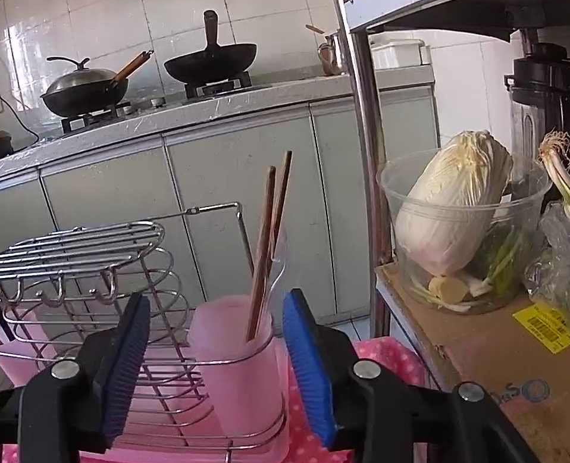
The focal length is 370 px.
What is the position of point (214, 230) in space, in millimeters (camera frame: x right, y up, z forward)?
(-196, 4, 1011)

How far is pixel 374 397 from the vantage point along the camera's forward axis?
74 mm

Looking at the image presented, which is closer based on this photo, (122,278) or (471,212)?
(471,212)

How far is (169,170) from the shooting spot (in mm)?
933

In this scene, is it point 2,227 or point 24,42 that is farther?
point 24,42

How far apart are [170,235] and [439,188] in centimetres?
78.2

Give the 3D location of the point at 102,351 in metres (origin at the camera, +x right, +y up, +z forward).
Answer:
(-0.046, -0.032, 0.083)

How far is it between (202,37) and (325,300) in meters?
1.101

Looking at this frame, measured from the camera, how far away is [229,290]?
1091 mm

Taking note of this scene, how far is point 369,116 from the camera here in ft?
1.599

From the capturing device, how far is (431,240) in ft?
1.298

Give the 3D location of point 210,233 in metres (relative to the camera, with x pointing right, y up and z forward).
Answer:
(-0.208, -0.006, 1.013)

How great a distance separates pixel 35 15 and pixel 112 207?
1072mm

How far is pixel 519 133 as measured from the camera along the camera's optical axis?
46.8cm

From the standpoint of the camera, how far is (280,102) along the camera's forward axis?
90.0 cm

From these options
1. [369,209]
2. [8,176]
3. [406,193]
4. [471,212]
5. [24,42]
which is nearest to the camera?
[471,212]

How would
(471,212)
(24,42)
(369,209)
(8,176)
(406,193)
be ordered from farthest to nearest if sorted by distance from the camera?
(24,42) > (8,176) > (369,209) > (406,193) > (471,212)

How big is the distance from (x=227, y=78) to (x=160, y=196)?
1.497ft

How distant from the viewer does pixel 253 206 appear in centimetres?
100.2

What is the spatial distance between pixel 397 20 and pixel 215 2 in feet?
3.866

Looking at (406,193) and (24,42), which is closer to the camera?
(406,193)

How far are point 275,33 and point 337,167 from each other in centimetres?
73.2

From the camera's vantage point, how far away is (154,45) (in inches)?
50.47
